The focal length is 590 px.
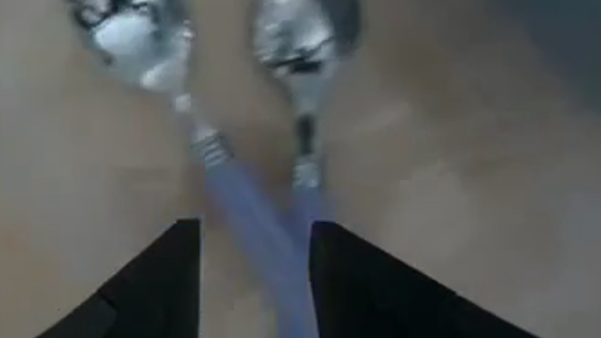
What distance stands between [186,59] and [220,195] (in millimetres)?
46

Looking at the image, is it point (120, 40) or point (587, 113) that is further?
point (587, 113)

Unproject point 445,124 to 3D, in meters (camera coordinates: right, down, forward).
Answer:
(0.047, -0.015, 0.202)

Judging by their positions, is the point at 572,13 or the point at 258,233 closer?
the point at 258,233

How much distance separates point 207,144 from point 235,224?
1.09 inches

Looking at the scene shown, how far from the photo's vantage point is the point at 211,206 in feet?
0.63

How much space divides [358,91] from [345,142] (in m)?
0.02

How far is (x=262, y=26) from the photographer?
19.0cm

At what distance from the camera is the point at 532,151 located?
206 millimetres

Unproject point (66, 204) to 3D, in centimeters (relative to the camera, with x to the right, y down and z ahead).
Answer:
(-7.8, 1.2, 18.6)

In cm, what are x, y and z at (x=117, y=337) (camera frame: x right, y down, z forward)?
(-2.0, 1.8, 6.1)

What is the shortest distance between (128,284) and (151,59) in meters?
0.13

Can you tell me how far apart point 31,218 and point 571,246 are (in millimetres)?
179

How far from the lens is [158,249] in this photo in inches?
3.47

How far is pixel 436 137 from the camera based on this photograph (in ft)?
0.66

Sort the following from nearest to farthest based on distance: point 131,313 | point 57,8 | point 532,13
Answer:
point 131,313 → point 57,8 → point 532,13

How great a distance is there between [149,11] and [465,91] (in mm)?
107

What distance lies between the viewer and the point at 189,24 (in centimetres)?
18.9

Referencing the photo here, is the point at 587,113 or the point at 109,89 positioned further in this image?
the point at 587,113

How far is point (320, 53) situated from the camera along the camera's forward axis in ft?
0.64

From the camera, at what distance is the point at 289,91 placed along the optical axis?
19.4cm

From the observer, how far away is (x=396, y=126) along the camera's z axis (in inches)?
7.86

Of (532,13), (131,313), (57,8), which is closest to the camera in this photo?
(131,313)
